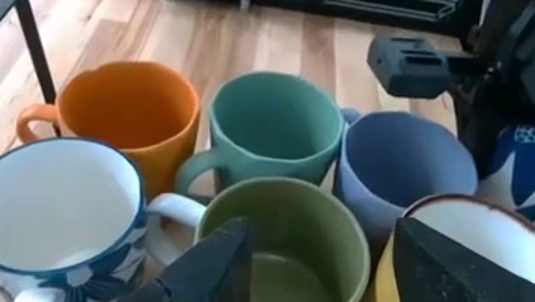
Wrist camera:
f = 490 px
- Counting pixel columns from the left edge, does the smooth blue-grey ceramic mug at (x=404, y=157) come after the middle column?
= yes
- Should I advise someone starting from the orange mug at (x=125, y=106) to search to the left in the image for the smooth blue-grey ceramic mug at (x=404, y=157)?
= no
